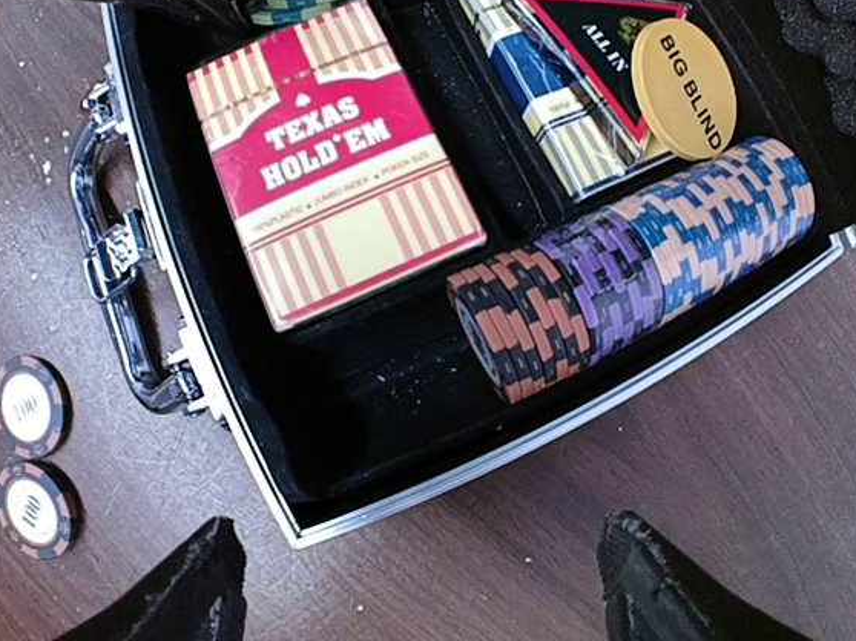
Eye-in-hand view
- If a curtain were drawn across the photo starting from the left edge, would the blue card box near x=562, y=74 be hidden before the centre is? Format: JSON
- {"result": "no"}
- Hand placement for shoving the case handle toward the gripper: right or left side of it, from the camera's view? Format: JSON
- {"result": "left"}
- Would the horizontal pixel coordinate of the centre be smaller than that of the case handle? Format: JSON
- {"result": "no"}
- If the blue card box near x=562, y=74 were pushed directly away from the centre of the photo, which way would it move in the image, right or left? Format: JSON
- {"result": "right"}
